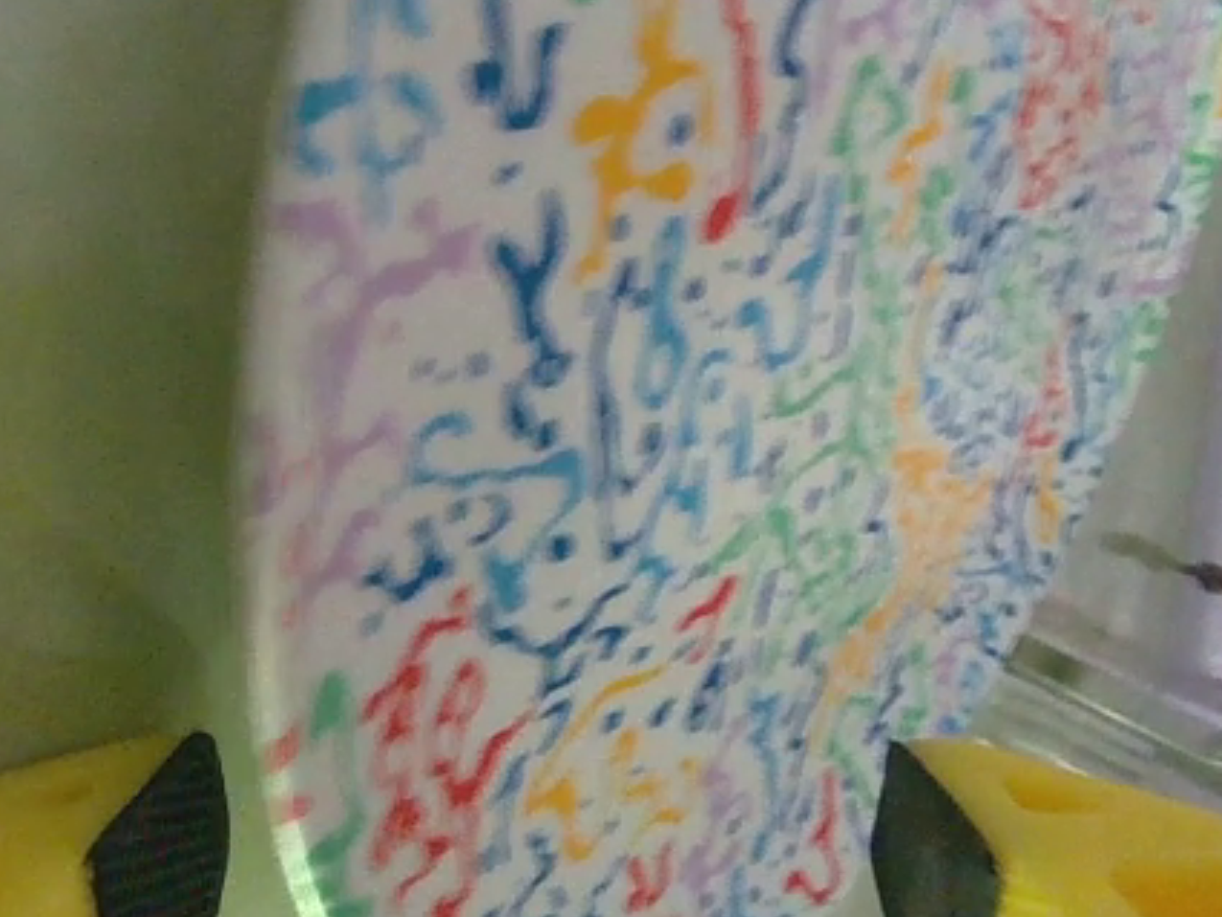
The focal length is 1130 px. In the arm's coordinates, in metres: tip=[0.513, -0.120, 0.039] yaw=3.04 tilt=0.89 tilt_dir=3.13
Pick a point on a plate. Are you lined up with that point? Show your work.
Plate: at (774, 41)
Spot straight below the gripper: (443, 660)
Error right in the image ≈ 0.049 m
Error up in the image ≈ 0.049 m
Image right, in the arm's axes = (cos(yaw), sin(yaw)) = (cos(3.04), sin(3.04)) = (-0.995, 0.101)
Image up, in the arm's axes = (-sin(yaw), cos(yaw)) = (-0.101, -0.995)
Move = error right * image right + error up * image up = 0.049 * (-0.995, 0.101) + 0.049 * (-0.101, -0.995) = (-0.054, -0.044) m
Goal = tip + move = (0.513, -0.120) + (-0.054, -0.044) = (0.459, -0.164) m
Distance to move = sqrt((-0.054)^2 + (-0.044)^2) = 0.070 m
Lined up (within 0.02 m)? 0.070 >= 0.02, so no
